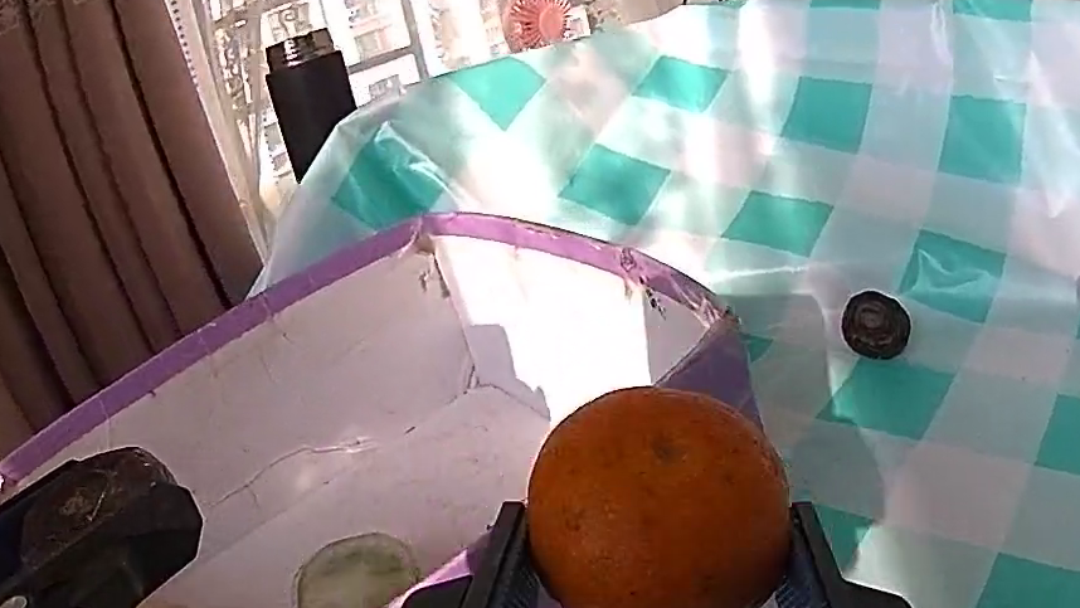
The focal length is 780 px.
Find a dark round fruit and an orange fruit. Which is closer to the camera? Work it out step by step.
Dark round fruit: at (877, 326), depth ≈ 41.0 cm
Orange fruit: at (653, 497), depth ≈ 10.3 cm
Compare the depths: 10.3 < 41.0
Closer: orange fruit
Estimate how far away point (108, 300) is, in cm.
71.8
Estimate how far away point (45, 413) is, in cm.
70.9
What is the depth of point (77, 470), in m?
0.14
